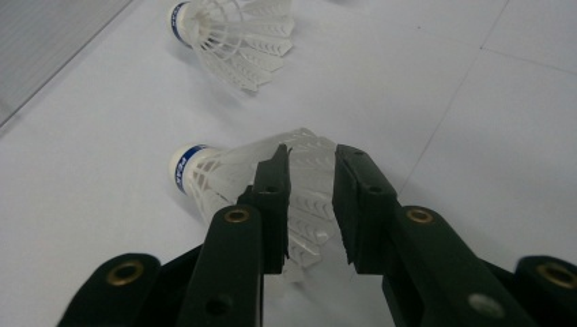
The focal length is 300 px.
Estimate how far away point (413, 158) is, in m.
0.138
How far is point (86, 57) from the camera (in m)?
0.220
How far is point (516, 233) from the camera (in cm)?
11.7
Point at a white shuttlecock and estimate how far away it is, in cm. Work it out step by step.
Pixel: (234, 32)
Edges: (187, 45), (291, 45)
Apparent size = 291 − 187 = 104 px
Real size ≈ 6.8 cm
Depth = focal length × real size / apparent size = 300 × 6.8 / 104 = 19.6 cm
